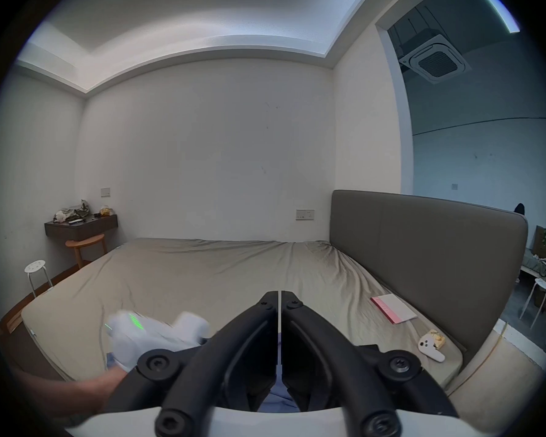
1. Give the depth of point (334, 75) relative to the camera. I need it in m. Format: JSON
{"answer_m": 1.34}
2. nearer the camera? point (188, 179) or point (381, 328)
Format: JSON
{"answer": "point (381, 328)"}
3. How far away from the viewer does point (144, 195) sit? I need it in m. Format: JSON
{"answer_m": 1.41}
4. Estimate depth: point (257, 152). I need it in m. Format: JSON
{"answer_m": 1.45}
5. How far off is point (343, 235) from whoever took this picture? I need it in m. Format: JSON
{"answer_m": 1.29}
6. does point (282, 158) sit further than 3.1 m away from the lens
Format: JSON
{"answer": false}
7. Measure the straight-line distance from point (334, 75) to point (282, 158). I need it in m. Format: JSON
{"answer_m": 1.13}
